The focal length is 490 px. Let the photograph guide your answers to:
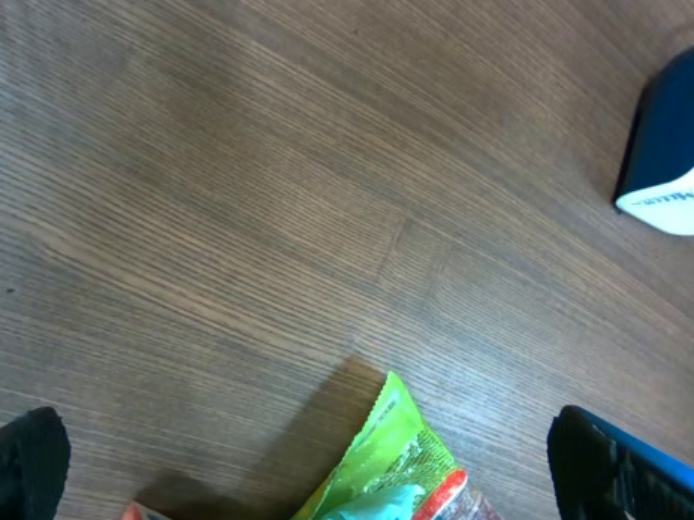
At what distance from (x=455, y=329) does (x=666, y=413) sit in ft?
0.749

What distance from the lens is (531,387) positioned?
1.092ft

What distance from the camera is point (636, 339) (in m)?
0.381

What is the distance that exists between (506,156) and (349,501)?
22.3 cm

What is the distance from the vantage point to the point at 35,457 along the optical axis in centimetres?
8.0

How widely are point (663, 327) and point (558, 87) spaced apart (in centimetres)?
20.9

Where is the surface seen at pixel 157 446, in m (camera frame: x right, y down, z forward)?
(-0.090, 0.088, 0.222)

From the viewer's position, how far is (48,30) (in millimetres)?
196

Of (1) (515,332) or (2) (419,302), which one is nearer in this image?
(2) (419,302)

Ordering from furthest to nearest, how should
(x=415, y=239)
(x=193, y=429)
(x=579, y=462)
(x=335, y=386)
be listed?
(x=415, y=239) → (x=335, y=386) → (x=193, y=429) → (x=579, y=462)

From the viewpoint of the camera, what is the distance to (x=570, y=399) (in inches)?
13.83

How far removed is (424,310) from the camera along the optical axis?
290 mm

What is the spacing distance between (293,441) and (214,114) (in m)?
0.172

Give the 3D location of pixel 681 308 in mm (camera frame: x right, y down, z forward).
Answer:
(266, 39, 406)

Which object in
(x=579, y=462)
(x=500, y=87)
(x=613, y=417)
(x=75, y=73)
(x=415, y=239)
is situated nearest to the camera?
(x=579, y=462)

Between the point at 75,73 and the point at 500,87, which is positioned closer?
the point at 75,73

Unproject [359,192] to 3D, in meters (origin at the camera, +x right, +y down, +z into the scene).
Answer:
(0.006, -0.037, 0.267)

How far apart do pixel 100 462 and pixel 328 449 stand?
0.377 ft

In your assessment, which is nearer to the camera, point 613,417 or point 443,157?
point 443,157

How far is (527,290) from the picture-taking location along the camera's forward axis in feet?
1.074

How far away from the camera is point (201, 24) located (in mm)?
225

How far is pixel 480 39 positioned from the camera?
0.302 metres

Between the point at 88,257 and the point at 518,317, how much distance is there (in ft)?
0.843
